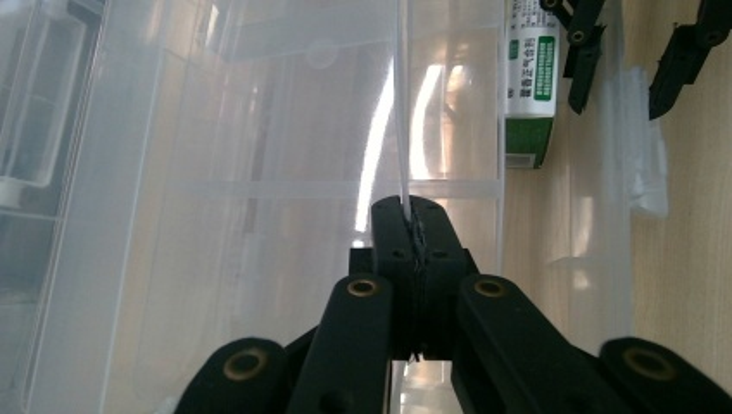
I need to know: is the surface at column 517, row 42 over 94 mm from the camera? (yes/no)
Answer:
yes
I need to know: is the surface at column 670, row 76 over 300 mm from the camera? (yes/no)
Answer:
no
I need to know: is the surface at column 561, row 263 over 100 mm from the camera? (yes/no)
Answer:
yes
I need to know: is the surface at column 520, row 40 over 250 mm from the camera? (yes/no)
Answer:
no
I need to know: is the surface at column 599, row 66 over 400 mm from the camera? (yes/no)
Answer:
no
